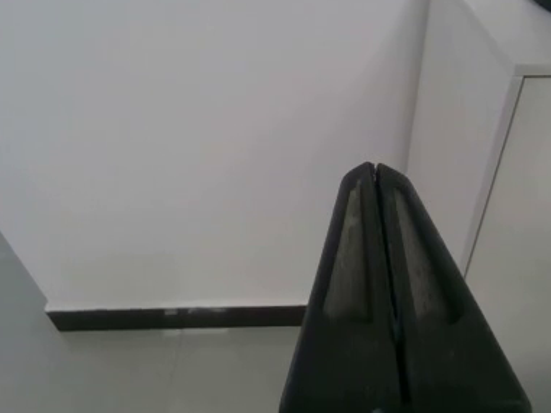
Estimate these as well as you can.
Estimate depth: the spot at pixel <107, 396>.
0.622 m
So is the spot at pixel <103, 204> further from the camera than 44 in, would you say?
no
